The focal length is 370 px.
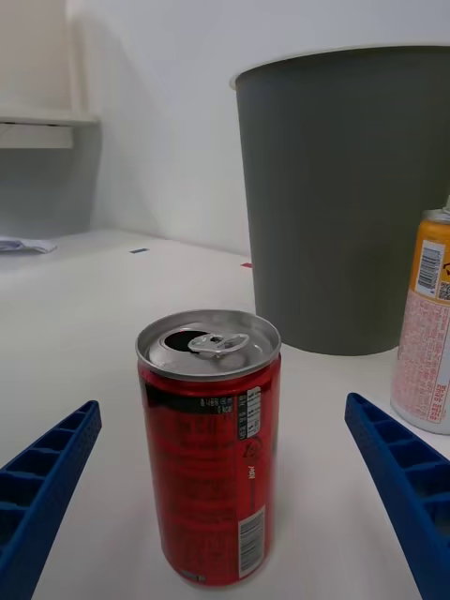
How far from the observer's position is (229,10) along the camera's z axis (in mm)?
549

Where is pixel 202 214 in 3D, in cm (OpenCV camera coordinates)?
(-4.0, -16.9, 71.5)

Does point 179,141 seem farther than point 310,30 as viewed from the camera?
Yes

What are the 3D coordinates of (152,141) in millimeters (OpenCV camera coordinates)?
(-147, -329, 752)

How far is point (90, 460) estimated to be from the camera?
0.22 meters

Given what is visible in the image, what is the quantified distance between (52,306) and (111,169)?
0.53 m

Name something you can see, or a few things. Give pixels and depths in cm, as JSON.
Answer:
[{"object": "red can", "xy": [211, 441], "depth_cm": 11.8}, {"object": "gray bin", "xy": [348, 198], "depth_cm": 26.4}]

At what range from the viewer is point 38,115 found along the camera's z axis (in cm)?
77.0

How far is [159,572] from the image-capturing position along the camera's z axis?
0.513 feet

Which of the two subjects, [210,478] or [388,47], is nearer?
[210,478]

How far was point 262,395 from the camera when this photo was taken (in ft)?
0.39

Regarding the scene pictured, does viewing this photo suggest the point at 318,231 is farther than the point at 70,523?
Yes

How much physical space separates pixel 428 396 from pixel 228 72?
567 mm

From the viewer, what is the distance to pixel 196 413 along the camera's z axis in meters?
0.11

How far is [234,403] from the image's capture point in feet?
0.37

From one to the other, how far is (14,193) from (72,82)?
20.42 inches

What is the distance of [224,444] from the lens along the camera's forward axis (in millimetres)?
119

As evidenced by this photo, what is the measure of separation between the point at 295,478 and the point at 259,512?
71 millimetres
